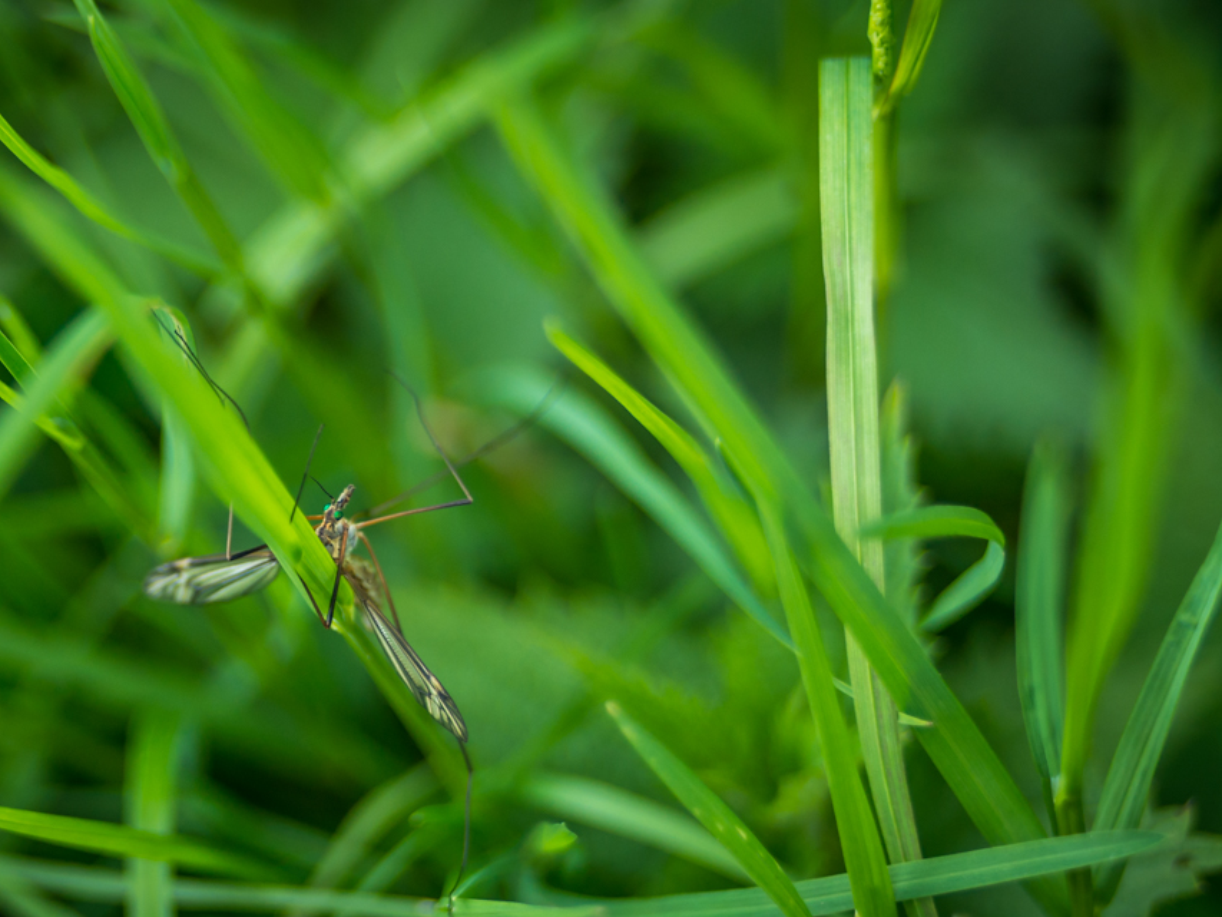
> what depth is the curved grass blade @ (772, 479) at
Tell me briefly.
The depth is 10.4cm.
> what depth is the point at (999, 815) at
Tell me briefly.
The depth is 11.2cm.
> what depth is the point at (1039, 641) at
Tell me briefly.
The depth is 12.4cm.
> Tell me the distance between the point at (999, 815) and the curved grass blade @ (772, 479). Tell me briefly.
Roughly 4.6cm in a straight line.
